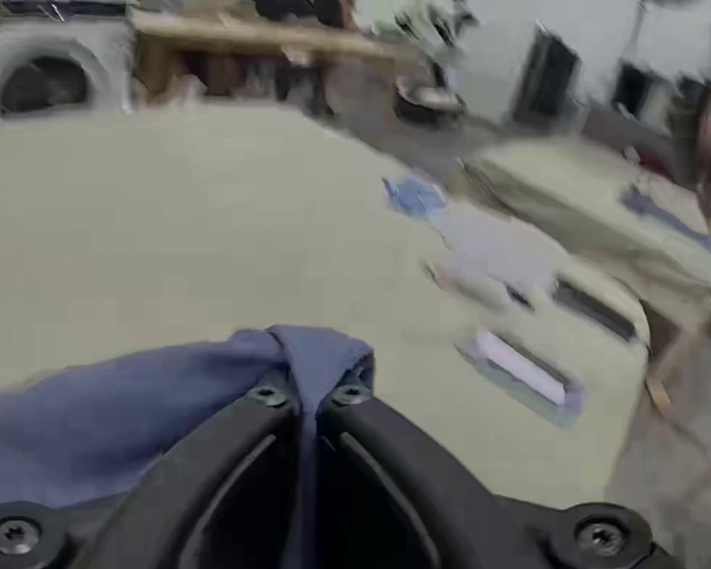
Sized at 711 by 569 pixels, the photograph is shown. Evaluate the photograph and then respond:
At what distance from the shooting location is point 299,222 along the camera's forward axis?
1.944 ft

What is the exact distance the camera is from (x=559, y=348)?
19.35 inches

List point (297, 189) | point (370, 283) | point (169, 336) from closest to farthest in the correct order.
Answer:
point (169, 336), point (370, 283), point (297, 189)

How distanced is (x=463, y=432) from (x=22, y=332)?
1.336 ft

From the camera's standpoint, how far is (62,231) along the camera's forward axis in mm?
420

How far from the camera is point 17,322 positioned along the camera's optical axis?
301 millimetres

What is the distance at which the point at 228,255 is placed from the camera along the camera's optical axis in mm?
482

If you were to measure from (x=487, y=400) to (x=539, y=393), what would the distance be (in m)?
0.069

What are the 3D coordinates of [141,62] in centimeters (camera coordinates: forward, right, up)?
(122.1, -78.7, 79.2)

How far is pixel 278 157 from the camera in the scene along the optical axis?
776 mm

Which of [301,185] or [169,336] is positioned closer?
[169,336]

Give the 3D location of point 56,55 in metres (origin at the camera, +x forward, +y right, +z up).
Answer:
(0.935, -0.957, 0.689)

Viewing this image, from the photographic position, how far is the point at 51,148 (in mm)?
572

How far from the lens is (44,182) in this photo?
48.6 centimetres

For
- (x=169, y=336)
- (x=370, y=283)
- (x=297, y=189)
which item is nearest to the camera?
(x=169, y=336)

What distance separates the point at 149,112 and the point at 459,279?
787mm

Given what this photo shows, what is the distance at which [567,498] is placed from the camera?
0.322 metres

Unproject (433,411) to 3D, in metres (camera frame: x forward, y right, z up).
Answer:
(0.378, 0.073, -0.119)

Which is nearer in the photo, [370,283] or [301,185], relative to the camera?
[370,283]

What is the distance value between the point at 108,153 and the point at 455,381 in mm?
655

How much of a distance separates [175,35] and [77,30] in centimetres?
36.2

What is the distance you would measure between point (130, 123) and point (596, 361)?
95.0 cm

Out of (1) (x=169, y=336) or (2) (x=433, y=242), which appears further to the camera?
(2) (x=433, y=242)
